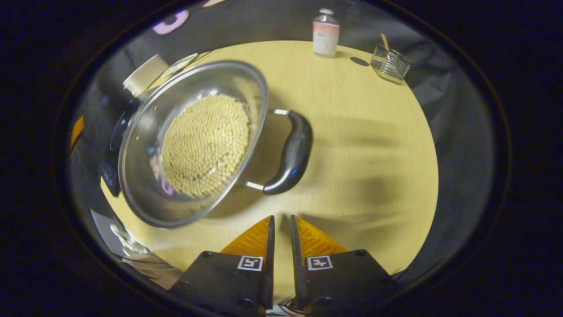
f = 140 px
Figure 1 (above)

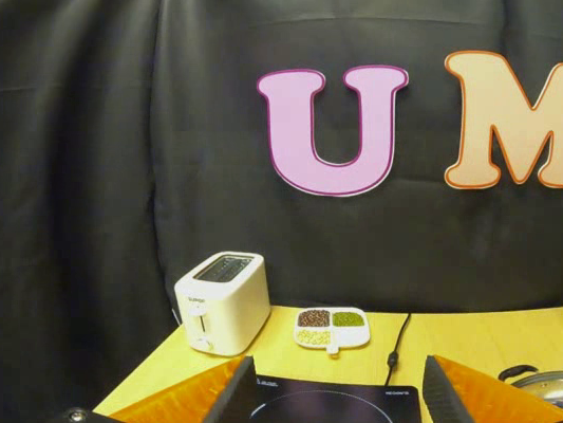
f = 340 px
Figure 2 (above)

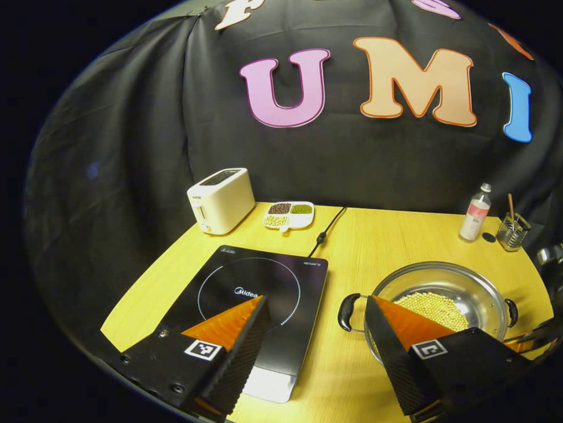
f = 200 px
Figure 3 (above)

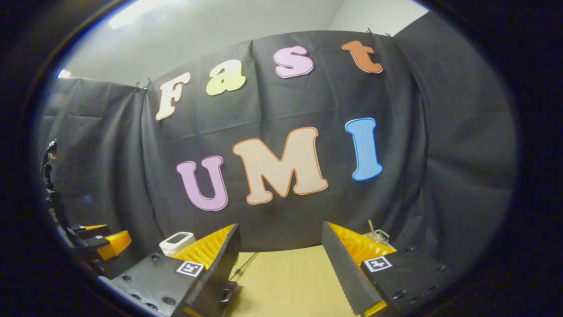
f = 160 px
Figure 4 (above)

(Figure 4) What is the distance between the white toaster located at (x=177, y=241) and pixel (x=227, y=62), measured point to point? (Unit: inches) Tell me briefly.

Estimated: 43.0 inches.

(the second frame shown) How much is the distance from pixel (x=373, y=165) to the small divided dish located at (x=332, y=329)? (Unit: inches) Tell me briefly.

Somewhere around 15.1 inches.

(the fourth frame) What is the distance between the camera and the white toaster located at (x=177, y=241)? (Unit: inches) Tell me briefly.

23.1 inches from the camera.

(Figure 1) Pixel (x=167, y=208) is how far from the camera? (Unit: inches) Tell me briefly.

About 5.8 inches.

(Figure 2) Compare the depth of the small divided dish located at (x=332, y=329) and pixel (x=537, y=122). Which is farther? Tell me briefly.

the small divided dish located at (x=332, y=329)

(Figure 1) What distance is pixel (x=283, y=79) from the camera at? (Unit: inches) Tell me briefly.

About 9.2 inches.

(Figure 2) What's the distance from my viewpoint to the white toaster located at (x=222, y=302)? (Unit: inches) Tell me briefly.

Estimated at 21.6 inches.

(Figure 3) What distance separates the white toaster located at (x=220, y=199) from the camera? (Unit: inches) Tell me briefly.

About 21.4 inches from the camera.

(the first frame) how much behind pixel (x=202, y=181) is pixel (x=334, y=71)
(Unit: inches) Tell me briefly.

Around 2.3 inches deeper.

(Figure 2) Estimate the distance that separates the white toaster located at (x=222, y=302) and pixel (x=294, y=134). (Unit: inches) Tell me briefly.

About 15.2 inches.

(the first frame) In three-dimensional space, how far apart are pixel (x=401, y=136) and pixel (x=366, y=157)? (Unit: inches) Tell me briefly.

Around 3.9 inches, point to point.

